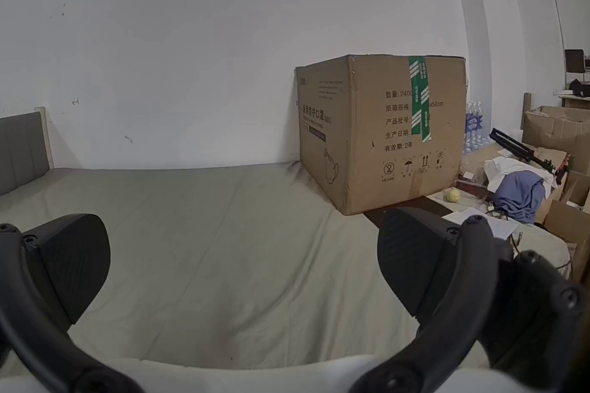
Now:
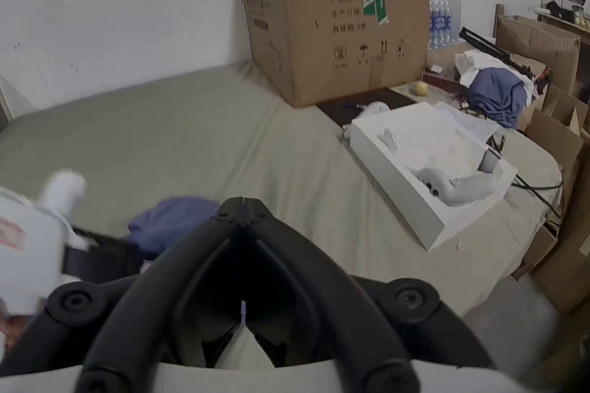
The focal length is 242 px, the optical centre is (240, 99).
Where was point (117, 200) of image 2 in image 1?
[187, 285]
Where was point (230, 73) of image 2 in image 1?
[281, 173]
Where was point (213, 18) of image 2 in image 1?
[268, 118]
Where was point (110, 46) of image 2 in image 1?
[168, 127]
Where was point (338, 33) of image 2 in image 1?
[389, 151]
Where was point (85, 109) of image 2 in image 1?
[136, 183]
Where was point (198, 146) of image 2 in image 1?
[261, 244]
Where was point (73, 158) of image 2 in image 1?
[131, 233]
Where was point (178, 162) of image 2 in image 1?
[244, 257]
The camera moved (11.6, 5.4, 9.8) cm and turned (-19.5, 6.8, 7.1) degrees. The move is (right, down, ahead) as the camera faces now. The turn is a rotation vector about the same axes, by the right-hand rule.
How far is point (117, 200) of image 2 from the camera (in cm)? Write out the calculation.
Same point in image 1: (187, 285)
Lens distortion: too large to triangulate
Estimated depth ≈ 41.1 cm
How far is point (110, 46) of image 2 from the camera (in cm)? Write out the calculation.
Same point in image 1: (168, 127)
Lens distortion: too large to triangulate
Estimated depth ≈ 107.0 cm
